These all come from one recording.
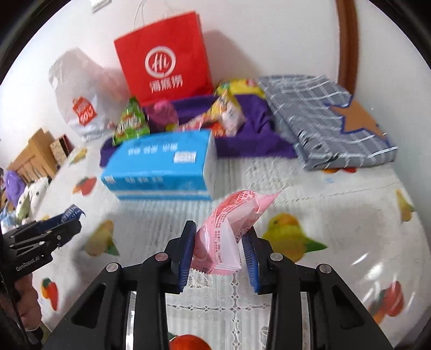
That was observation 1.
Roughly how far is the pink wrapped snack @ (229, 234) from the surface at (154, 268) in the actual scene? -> Roughly 4.2 cm in a straight line.
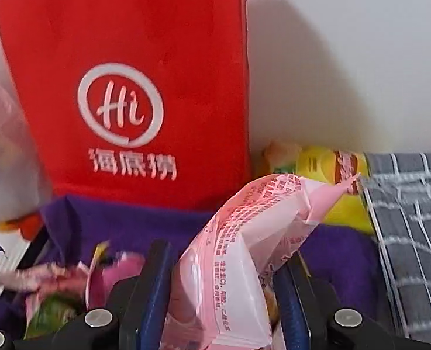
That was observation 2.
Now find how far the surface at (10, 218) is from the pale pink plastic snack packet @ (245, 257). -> 42.1 cm or so.
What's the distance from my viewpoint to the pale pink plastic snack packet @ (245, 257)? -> It's roughly 8.7 cm from the lens.
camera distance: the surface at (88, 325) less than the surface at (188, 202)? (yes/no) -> Yes
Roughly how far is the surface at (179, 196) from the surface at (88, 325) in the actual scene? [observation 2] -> It's about 29.1 cm.
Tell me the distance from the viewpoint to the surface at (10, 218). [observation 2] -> 40.7 cm from the camera.
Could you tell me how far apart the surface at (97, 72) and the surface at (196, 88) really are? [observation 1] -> They're about 30.7 cm apart.
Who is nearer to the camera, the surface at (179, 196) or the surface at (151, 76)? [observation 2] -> That would be the surface at (151, 76).
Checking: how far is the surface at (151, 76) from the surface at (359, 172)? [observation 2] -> That's roughly 25.3 cm.
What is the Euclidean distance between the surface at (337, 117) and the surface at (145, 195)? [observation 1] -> Roughly 41.1 cm.
